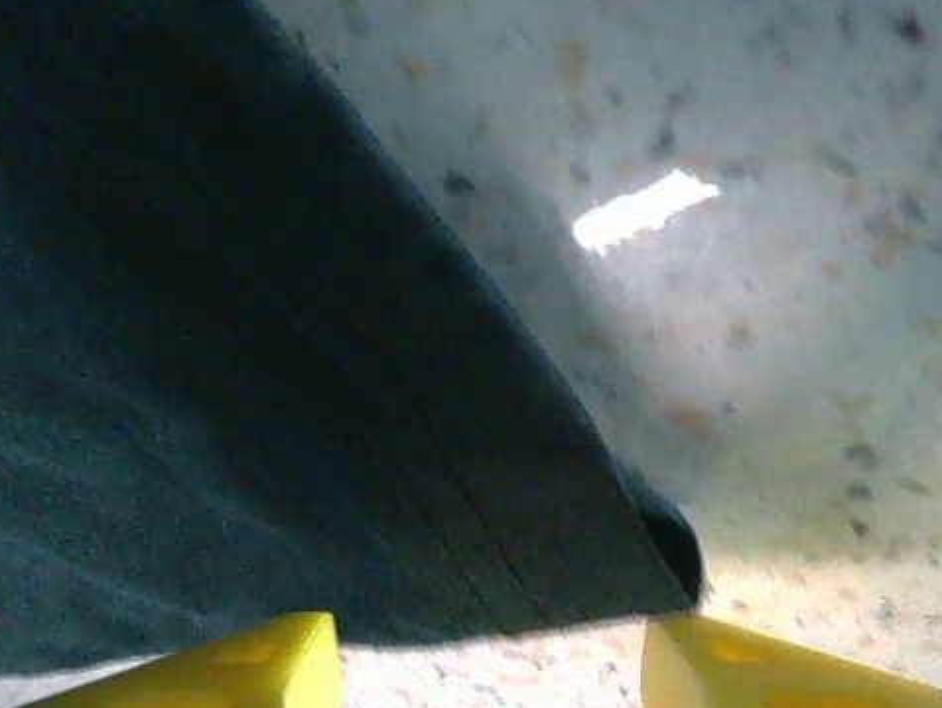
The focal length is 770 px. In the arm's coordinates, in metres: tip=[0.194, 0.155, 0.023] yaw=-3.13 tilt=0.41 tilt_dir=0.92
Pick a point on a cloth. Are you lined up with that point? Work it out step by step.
Cloth: pixel (188, 385)
Where the gripper would land: (509, 575)
Gap right in the image: about -0.039 m
Gap up in the image: about 0.025 m
Image right, in the arm's axes = (cos(yaw), sin(yaw)) = (cos(-3.13), sin(-3.13)) = (-1.000, -0.012)
Image up, in the arm's axes = (-sin(yaw), cos(yaw)) = (0.012, -1.000)
Move = gap right * image right + gap up * image up = -0.039 * (-1.000, -0.012) + 0.025 * (0.012, -1.000) = (0.039, -0.025) m
Target = tip + move = (0.194, 0.155) + (0.039, -0.025) = (0.233, 0.130) m
Length of the move = sqrt(0.039^2 + (-0.025)^2) = 0.046 m
Lined up (within 0.02 m)? 0.046 >= 0.02, so no
